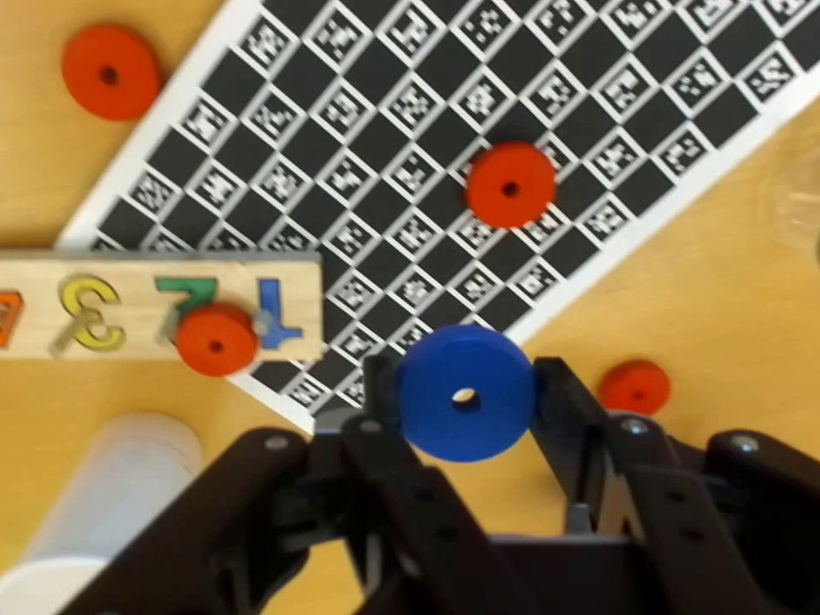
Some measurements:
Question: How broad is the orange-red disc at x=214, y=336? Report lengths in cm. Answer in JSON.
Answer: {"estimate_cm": 3.5}

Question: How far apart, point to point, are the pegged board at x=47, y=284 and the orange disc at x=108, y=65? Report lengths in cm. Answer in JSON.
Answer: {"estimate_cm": 9.9}

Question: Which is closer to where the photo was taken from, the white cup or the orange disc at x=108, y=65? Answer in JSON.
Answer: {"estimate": "orange disc"}

